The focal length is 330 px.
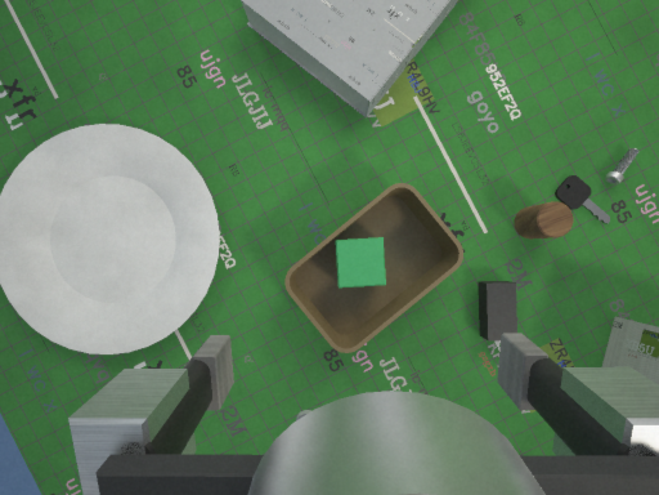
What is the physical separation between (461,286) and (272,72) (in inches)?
10.50

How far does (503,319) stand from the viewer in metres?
0.287

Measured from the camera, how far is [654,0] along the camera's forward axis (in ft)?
0.990

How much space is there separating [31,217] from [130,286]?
10.9 centimetres

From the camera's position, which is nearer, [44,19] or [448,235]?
[448,235]

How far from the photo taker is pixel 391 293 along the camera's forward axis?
0.302 meters

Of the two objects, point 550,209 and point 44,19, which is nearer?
point 550,209

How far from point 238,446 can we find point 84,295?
0.202m

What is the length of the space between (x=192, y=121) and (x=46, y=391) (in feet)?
0.949

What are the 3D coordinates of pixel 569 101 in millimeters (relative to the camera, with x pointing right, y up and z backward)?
(222, 135, -303)

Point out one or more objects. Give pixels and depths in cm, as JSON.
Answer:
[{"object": "tray", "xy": [407, 268], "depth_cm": 30.2}, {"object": "bolt", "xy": [621, 168], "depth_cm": 29.3}, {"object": "block", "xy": [497, 308], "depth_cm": 28.7}, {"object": "cylinder", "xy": [543, 221], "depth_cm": 26.8}, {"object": "key", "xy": [579, 197], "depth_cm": 29.9}, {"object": "plate", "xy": [107, 239], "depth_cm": 30.5}]

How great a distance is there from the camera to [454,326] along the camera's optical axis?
0.304 metres

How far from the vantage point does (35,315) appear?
0.296m

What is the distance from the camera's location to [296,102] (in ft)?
1.006

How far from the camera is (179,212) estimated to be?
0.300 meters

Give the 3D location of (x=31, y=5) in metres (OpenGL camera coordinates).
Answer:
(-0.282, 0.229, -0.310)

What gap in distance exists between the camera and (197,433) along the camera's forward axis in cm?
30.8
